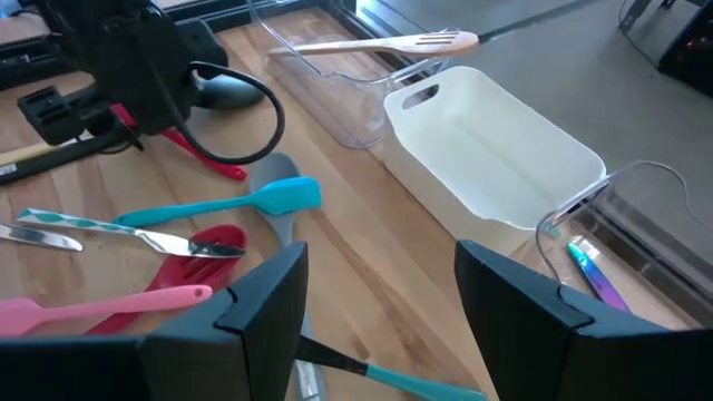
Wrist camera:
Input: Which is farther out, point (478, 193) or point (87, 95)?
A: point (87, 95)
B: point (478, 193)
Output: B
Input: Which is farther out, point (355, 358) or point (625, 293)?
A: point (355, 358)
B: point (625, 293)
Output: B
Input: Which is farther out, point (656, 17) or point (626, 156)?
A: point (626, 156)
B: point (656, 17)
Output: B
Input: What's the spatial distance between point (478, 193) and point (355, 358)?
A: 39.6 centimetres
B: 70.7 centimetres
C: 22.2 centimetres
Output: C
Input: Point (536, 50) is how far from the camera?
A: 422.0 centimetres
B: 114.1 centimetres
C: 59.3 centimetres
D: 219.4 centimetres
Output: D
